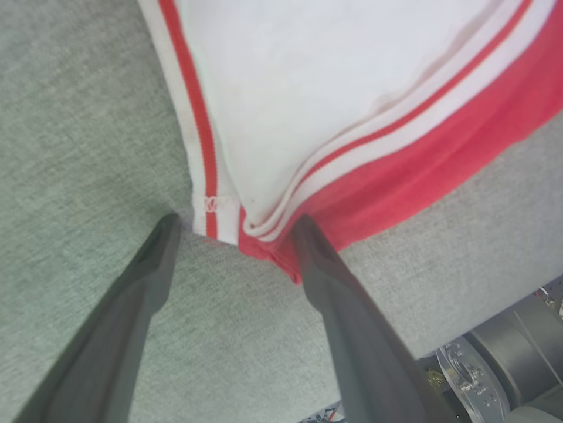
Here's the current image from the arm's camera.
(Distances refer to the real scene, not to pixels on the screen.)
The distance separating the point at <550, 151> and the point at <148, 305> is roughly 15.7 cm.
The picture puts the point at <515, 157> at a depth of 11.8 cm.
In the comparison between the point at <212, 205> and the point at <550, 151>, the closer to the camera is the point at <212, 205>.
